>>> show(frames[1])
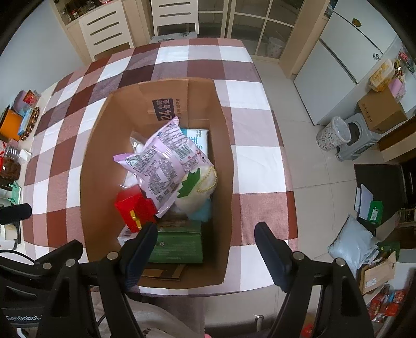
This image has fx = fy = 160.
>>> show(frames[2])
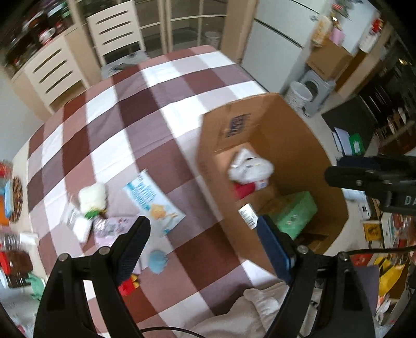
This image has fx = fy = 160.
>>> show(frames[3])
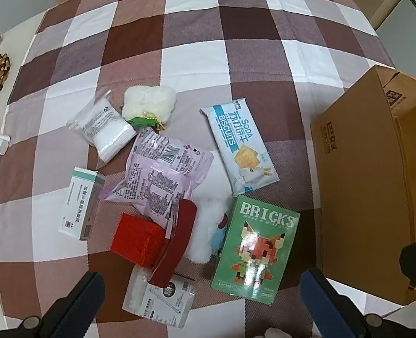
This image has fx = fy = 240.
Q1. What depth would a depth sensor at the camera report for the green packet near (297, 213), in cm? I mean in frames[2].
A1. Approx. 21.3 cm.

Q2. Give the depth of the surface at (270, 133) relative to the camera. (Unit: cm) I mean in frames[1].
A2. Approx. 29.2 cm.

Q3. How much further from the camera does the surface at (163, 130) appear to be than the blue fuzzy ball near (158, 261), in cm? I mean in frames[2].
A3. Approx. 8.4 cm.

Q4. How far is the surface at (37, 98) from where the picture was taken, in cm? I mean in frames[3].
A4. Approx. 30.6 cm.

